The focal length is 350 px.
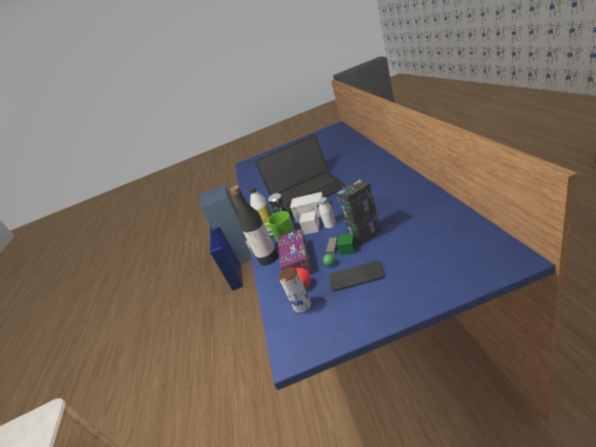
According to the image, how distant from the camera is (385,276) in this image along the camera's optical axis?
100.2cm

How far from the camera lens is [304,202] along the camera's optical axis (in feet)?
4.466

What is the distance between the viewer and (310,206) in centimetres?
135.4

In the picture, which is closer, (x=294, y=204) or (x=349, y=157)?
(x=294, y=204)

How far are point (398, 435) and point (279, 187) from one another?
3.694ft

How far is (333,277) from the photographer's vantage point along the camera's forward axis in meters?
1.053

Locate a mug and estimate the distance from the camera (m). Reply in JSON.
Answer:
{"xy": [281, 226], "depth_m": 1.278}

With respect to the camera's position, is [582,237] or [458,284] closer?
[458,284]

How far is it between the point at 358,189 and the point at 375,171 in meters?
0.507

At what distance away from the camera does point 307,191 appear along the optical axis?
61.45 inches

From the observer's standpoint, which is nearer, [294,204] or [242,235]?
[294,204]

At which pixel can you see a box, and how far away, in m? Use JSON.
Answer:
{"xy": [294, 251], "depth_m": 1.126}

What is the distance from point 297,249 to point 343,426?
2.697ft

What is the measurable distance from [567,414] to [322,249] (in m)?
1.032

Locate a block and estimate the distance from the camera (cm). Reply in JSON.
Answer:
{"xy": [346, 244], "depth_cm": 111.0}

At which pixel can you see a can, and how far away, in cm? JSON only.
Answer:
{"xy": [294, 290], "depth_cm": 94.0}

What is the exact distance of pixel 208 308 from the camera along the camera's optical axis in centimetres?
230.8

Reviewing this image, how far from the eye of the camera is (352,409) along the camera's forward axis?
146.6 centimetres

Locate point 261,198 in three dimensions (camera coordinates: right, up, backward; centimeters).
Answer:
(-14.3, 9.6, -135.2)

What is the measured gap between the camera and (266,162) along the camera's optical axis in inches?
62.25

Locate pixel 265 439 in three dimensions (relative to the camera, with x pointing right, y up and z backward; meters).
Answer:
(-0.137, -0.919, -1.482)
